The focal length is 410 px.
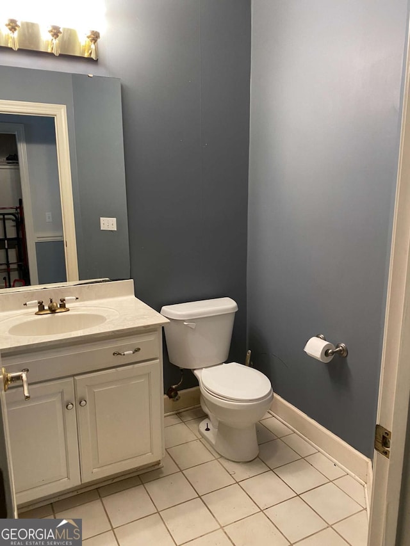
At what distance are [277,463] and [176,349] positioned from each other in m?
0.81

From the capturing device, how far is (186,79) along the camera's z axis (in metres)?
2.31

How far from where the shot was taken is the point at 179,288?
98.4 inches

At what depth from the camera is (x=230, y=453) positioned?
7.02ft

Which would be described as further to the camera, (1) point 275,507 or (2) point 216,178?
(2) point 216,178

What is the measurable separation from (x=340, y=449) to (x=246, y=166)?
1.70m

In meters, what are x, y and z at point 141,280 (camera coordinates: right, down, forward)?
(-0.37, 0.04, 2.38)

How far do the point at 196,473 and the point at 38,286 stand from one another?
124cm

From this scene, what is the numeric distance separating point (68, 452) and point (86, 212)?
1.16 meters

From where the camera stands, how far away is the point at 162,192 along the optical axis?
2352 mm

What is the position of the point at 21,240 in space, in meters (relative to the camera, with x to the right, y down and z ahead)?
(-0.92, -0.16, 2.05)

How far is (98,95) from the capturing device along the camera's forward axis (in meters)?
2.09

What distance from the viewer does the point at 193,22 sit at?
2273 mm

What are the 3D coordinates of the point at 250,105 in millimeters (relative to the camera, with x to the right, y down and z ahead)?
(282, -1033, 2521)

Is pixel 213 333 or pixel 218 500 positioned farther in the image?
pixel 213 333

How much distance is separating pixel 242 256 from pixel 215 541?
1.59 metres

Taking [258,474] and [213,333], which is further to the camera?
[213,333]

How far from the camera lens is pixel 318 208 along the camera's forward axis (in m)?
2.09

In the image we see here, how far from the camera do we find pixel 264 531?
1689 mm

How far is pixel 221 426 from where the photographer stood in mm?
2180

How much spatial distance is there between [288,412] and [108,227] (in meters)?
1.51
